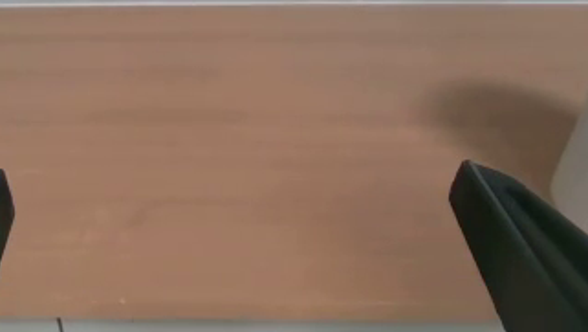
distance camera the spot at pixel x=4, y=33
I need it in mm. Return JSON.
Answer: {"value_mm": 755}
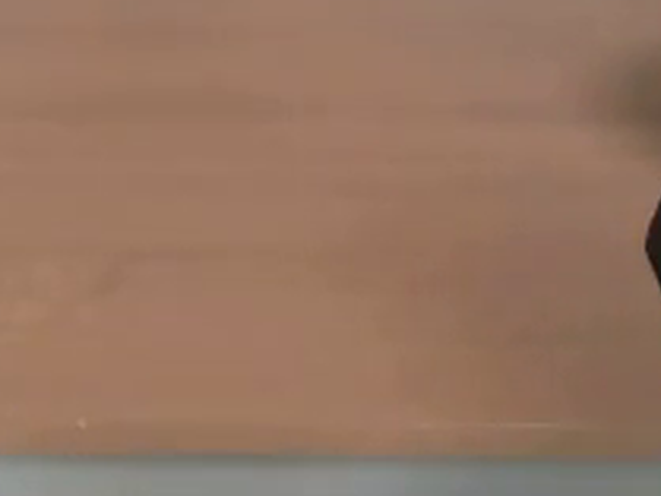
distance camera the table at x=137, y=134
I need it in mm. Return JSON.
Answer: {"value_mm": 575}
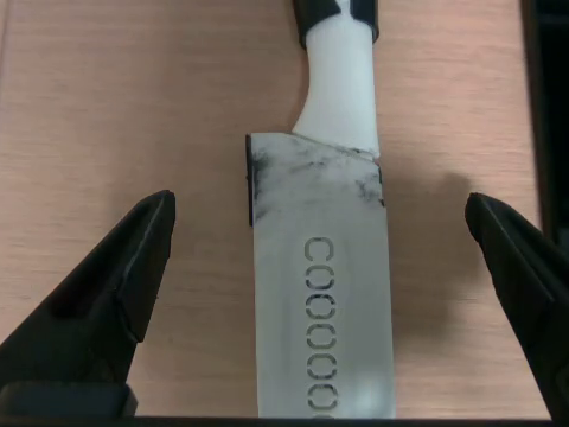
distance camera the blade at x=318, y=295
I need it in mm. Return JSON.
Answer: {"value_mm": 122}
